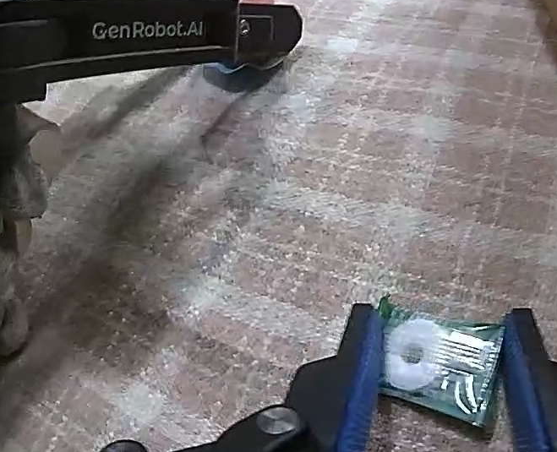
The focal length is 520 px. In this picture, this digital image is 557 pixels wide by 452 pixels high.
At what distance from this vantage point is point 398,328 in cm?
12.5

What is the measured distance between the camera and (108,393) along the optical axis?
0.143 metres

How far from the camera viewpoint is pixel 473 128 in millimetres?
158

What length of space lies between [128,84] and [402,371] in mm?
180

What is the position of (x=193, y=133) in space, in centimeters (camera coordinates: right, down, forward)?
(-3.3, -3.4, 19.6)

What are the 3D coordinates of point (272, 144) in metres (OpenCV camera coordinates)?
(-0.002, -0.028, 0.180)

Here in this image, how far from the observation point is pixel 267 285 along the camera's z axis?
0.148m

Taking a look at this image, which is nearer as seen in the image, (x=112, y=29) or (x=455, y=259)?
(x=112, y=29)

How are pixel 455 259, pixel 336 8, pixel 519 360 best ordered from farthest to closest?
pixel 336 8 > pixel 455 259 > pixel 519 360

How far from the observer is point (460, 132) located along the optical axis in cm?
15.9

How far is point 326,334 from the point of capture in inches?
5.29

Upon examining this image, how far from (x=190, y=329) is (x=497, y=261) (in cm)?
8.8

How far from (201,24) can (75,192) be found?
0.336ft

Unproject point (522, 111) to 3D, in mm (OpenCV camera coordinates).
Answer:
(80, -38, 157)

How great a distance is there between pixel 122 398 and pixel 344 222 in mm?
84

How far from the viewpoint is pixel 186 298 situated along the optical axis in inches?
6.06

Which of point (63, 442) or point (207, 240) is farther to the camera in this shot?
point (207, 240)

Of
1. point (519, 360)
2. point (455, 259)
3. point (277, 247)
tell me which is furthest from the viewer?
point (277, 247)

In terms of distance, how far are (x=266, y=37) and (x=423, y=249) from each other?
0.098 m

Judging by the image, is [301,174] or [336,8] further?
[336,8]

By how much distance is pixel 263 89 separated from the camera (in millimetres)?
198

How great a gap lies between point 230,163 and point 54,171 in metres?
0.087

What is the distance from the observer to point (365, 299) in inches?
5.38
